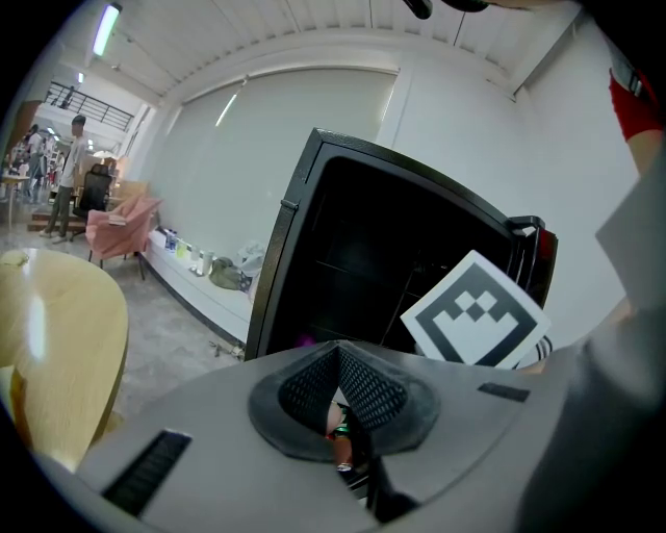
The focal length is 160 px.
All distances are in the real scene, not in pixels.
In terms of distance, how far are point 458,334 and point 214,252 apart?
1.49m

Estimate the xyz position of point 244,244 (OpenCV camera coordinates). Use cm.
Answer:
(-66.0, -14.2, 104.7)

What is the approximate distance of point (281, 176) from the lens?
3.177ft

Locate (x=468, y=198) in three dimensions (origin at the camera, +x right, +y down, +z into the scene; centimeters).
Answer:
(18.3, -8.9, 16.8)

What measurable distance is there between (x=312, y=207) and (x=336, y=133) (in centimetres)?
10.3

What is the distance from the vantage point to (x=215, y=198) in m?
1.09

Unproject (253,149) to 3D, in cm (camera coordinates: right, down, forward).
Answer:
(-65.1, -91.5, 101.1)

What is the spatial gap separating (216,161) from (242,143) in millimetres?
317

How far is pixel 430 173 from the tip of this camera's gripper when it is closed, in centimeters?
21.2

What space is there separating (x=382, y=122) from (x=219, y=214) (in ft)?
4.41

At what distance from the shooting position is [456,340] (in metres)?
0.07

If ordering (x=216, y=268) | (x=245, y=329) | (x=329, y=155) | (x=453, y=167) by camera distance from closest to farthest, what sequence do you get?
(x=329, y=155) < (x=453, y=167) < (x=245, y=329) < (x=216, y=268)

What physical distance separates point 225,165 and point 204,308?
1203mm

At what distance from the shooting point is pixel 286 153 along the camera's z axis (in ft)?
3.14

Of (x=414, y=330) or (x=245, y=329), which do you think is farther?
(x=245, y=329)

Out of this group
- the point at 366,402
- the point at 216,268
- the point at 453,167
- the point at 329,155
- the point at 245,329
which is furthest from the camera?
the point at 216,268

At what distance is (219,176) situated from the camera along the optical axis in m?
1.08

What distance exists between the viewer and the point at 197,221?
1.15 metres

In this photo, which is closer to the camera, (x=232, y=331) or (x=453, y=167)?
(x=453, y=167)

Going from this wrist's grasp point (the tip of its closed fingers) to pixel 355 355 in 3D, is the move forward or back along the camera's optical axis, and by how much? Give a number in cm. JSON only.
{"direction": "back", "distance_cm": 2.3}

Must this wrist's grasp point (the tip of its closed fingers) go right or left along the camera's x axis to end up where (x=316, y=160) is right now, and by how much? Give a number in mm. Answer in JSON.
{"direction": "left", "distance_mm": 30}

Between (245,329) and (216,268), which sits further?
(216,268)

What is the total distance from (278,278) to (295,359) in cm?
11.7

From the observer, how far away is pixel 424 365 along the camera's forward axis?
0.07 meters

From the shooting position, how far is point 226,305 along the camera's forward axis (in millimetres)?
930

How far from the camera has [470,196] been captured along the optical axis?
0.548 feet

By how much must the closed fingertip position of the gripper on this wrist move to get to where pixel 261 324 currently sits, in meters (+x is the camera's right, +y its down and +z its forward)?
(-0.104, 0.026, 0.078)
